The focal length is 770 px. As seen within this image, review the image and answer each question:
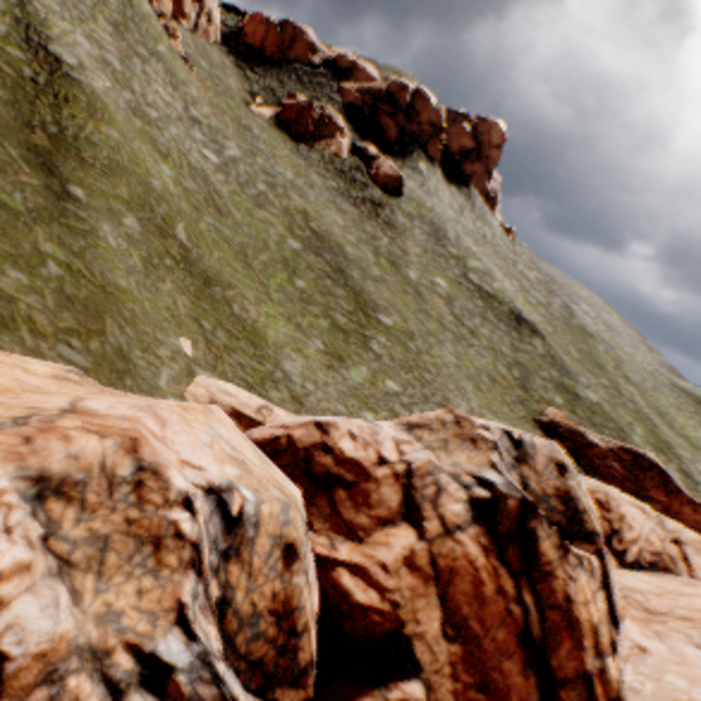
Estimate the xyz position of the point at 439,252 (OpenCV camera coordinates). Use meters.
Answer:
(6.60, -7.69, 64.51)

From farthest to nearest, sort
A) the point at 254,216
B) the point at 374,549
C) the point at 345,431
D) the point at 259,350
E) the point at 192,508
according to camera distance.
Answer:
the point at 254,216
the point at 259,350
the point at 345,431
the point at 374,549
the point at 192,508

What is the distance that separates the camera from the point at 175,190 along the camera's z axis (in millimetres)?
38762

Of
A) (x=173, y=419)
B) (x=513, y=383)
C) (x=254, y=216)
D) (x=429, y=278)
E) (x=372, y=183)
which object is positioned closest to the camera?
(x=173, y=419)

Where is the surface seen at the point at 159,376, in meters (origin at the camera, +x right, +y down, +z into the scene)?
(-6.93, 0.95, 26.86)

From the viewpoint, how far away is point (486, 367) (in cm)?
5460

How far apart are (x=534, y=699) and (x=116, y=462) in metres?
16.9

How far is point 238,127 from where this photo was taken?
56838 mm

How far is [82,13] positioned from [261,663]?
42966 millimetres

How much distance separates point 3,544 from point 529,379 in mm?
50306

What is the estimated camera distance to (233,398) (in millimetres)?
28981

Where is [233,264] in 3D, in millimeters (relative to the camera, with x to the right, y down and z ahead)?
(-5992, -4280, 38335)

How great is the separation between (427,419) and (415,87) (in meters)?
53.2

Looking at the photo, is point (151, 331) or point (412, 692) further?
point (151, 331)

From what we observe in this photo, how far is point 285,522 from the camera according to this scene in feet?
53.5

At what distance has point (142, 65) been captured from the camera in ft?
159

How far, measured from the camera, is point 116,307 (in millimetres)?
27798

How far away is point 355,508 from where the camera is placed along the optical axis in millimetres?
23376

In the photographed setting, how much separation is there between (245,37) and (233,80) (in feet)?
41.6

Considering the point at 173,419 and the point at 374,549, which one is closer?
the point at 173,419

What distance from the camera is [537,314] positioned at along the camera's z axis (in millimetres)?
70874

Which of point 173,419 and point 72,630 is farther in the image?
point 173,419

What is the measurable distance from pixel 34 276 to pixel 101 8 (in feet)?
101
